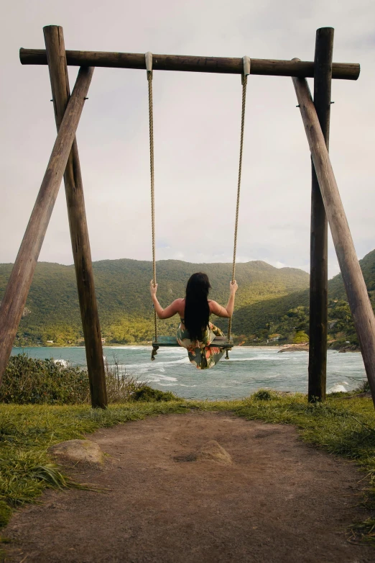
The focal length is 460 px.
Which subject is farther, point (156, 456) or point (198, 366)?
point (198, 366)

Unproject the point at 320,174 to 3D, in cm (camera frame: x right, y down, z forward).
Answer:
(127, -102, 438)

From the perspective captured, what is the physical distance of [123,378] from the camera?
9844mm

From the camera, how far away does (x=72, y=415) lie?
18.7ft

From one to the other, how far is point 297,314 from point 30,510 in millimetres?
34398

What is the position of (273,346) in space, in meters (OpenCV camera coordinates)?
(7.15, 5.41, 38.16)

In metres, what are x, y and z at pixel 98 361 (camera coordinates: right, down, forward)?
(-1.15, 1.04, 5.94)

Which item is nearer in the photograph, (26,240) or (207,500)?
(207,500)

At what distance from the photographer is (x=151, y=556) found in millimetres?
2262

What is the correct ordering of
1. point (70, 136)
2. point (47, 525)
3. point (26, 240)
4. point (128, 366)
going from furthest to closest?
point (128, 366) > point (70, 136) > point (26, 240) > point (47, 525)

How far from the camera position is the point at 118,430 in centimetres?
525

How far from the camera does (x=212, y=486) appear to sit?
3.33 metres

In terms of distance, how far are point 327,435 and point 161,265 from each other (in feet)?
164

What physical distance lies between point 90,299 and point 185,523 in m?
3.47

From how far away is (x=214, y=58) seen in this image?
4926 millimetres

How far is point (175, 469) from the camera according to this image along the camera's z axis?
378 centimetres

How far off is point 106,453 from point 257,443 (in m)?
1.58

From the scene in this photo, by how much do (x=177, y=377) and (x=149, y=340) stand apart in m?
20.7

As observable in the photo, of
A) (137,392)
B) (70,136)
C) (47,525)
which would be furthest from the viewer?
(137,392)

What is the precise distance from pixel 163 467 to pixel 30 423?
1.90 meters

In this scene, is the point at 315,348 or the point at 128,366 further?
the point at 128,366

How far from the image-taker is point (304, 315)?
36.9 m

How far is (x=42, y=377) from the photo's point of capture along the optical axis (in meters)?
9.77
